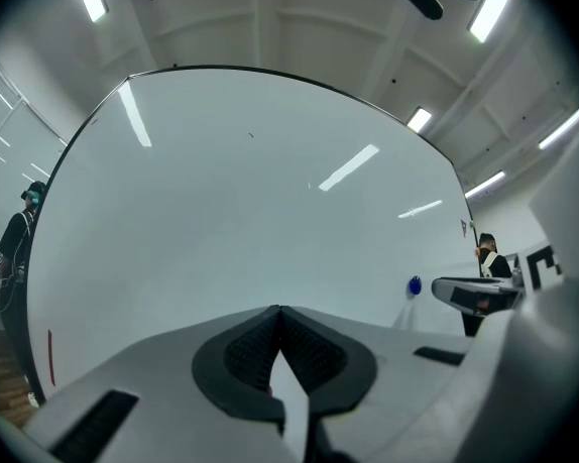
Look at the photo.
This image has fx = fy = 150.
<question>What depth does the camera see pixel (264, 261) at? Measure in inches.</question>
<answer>About 6.2 in</answer>
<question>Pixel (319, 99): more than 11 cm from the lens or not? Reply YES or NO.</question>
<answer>YES</answer>
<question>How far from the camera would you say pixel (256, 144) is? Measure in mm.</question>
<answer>About 199 mm</answer>
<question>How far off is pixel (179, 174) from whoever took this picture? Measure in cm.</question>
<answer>About 16.0 cm</answer>
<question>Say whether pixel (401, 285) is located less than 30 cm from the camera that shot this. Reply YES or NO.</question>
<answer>YES</answer>
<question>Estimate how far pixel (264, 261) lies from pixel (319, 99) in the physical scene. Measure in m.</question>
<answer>About 0.375 m</answer>
